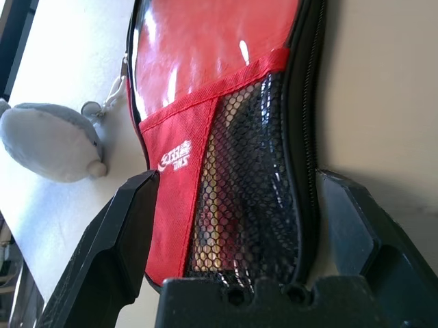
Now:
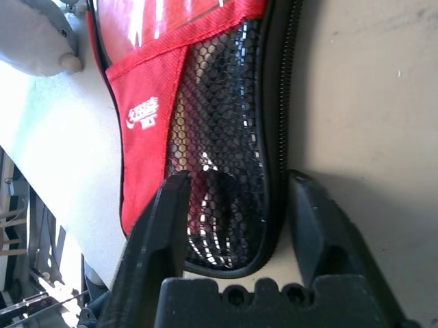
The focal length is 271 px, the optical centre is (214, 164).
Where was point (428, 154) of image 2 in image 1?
out of view
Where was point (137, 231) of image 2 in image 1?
on the gripper
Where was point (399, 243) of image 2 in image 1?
out of view
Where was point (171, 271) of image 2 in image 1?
on the gripper
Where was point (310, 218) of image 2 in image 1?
on the gripper
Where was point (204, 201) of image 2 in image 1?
out of view
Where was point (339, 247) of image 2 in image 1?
on the gripper
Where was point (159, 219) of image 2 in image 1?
on the gripper
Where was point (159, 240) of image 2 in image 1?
on the gripper
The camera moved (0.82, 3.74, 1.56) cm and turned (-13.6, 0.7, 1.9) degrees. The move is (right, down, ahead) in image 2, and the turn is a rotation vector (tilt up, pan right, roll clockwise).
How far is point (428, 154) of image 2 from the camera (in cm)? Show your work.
Same point in image 1: out of view, so can't triangulate
Depth by eye ≈ 9.8 cm
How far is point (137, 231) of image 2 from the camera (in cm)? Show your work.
Same point in image 1: it moves with the camera, so can't triangulate
Depth by eye ≈ 8.9 cm
